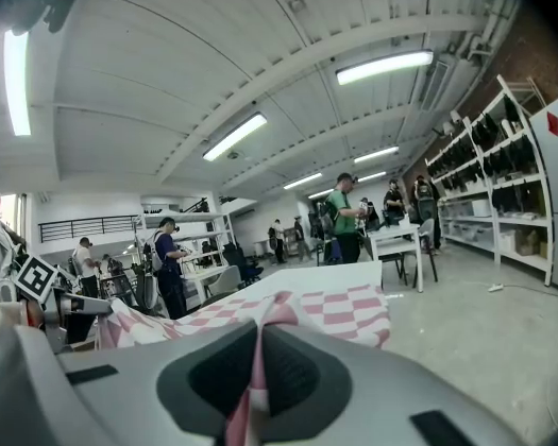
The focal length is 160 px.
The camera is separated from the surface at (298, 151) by 3.57 meters.
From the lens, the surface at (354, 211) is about 2.01 meters away.
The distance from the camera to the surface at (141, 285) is 1.88 meters.
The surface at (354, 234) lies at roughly 2.11 meters from the camera.
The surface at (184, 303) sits 1.78 meters from the camera.
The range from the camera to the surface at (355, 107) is 2.55 meters.
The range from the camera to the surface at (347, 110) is 2.61 meters.
